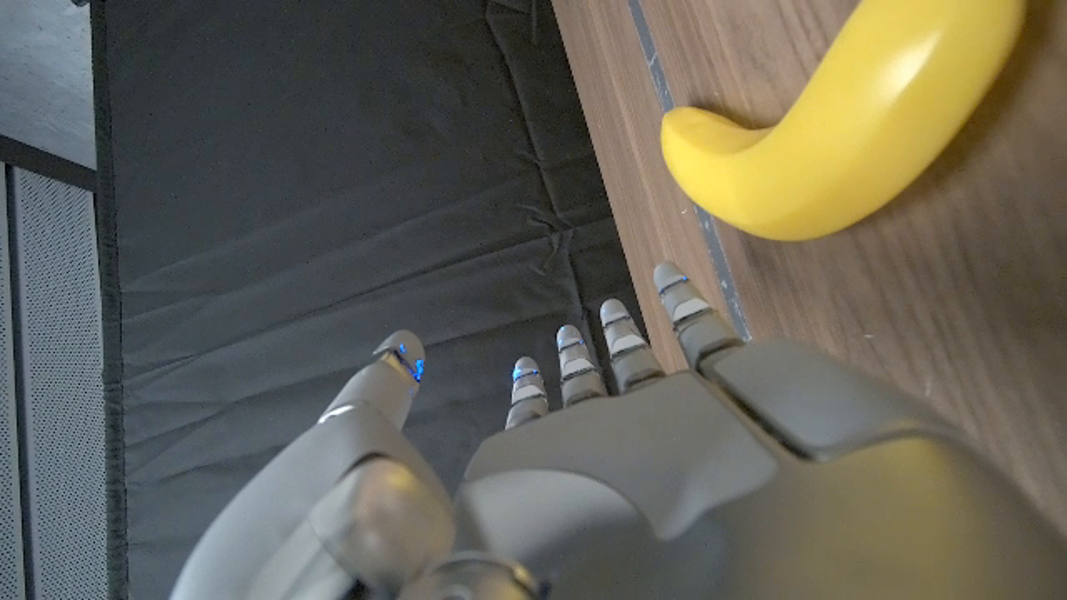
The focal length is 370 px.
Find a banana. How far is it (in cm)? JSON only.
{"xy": [842, 124], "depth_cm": 9.3}
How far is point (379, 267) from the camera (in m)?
0.582
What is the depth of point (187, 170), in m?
0.652
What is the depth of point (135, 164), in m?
0.667
